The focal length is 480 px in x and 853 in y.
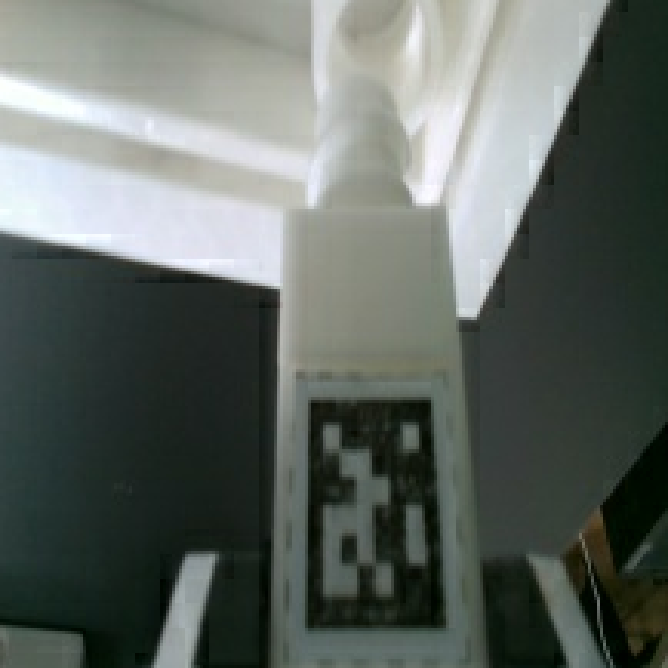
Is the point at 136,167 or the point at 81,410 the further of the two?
the point at 81,410

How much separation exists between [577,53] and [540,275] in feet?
0.287

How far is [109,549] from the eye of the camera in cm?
30.5

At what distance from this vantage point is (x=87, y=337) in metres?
0.211

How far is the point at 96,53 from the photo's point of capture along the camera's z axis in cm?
13.3

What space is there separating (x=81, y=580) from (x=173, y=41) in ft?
0.855

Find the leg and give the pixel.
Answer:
(374, 327)

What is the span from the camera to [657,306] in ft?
0.697

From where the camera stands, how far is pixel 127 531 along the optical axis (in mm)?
294

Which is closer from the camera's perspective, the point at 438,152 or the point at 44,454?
the point at 438,152

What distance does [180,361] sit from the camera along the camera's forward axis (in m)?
0.221

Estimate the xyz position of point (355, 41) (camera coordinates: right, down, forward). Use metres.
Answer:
(0.006, -0.047, 0.139)

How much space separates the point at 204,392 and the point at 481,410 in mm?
137

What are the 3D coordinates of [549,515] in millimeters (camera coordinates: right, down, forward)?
(133, 63, 301)

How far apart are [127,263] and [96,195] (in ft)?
0.178

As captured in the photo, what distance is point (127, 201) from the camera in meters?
0.141

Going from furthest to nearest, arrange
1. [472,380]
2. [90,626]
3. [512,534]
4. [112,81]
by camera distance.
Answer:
[90,626] → [512,534] → [472,380] → [112,81]

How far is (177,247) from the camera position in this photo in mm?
149
